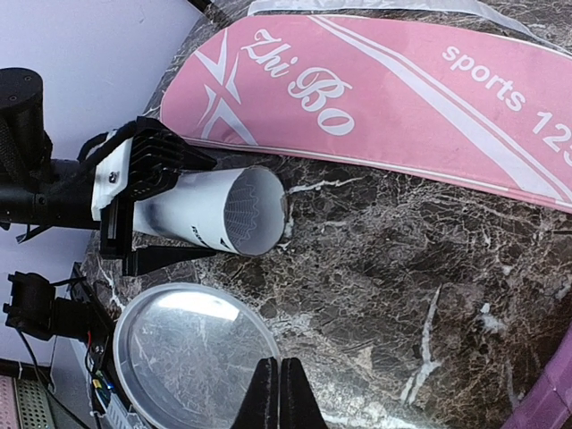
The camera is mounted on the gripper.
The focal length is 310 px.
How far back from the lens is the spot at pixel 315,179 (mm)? 243
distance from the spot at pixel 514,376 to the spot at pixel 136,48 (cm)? 81.1
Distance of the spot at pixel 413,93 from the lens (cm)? 19.9
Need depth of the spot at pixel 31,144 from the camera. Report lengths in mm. 156
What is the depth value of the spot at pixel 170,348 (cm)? 10.4
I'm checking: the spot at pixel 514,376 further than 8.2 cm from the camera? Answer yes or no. Yes
